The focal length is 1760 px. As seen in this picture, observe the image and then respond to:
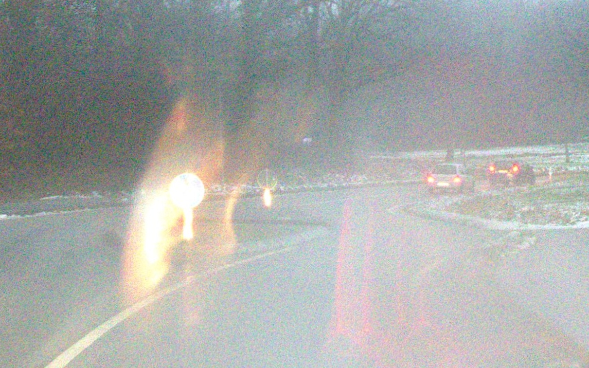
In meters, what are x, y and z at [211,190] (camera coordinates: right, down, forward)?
(-1.41, 0.12, 30.16)

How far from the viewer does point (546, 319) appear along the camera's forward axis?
614 inches

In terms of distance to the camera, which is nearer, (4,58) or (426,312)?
(426,312)

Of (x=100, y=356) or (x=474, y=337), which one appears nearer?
(x=100, y=356)

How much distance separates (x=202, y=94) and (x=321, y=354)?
1644 centimetres

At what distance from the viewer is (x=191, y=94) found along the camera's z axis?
30.2m

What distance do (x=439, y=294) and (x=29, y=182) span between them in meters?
42.5

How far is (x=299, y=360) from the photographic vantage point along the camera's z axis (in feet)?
45.1

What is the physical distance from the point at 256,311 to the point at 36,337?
14.6 metres

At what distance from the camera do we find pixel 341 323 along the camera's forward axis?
56.3ft

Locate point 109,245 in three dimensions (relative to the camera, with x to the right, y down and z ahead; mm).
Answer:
(-3140, 1052, 29942)

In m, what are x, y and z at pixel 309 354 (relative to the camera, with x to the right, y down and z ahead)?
(0.12, 1.36, 14.17)

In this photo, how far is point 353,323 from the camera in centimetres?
1693

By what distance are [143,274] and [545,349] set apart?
17.7 meters

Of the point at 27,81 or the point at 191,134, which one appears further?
the point at 27,81

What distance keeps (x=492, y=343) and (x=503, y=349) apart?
0.58 m

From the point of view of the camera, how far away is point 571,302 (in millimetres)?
17665

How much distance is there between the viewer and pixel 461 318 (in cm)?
1743

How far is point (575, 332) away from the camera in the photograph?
46.1 feet

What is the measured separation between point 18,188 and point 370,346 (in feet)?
156

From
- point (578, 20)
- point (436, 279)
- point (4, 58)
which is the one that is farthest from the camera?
point (578, 20)

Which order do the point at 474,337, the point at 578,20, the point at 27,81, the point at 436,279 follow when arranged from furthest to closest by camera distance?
the point at 578,20
the point at 27,81
the point at 436,279
the point at 474,337

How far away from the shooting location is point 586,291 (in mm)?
19059
